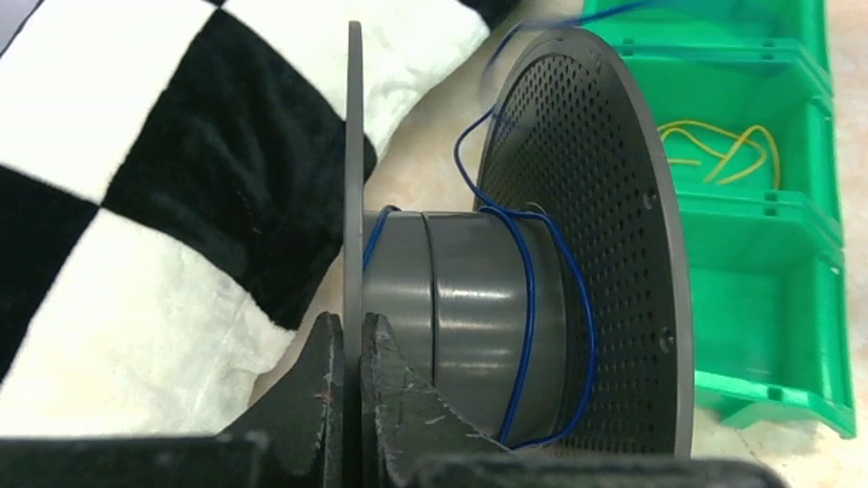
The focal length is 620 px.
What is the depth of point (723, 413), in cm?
38.4
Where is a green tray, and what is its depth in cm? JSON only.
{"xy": [763, 258], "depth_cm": 40.3}
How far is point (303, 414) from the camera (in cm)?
8.8
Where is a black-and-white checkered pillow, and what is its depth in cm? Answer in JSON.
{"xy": [60, 290], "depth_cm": 33.6}
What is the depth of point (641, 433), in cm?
12.8
